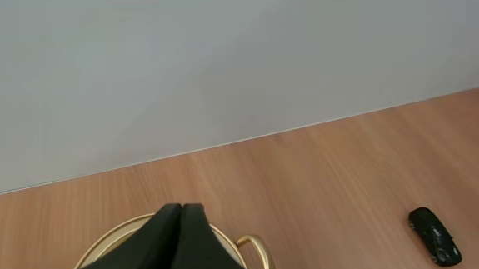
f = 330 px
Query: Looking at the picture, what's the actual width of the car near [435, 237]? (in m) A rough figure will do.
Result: 0.03
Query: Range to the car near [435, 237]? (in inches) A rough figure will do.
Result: 14
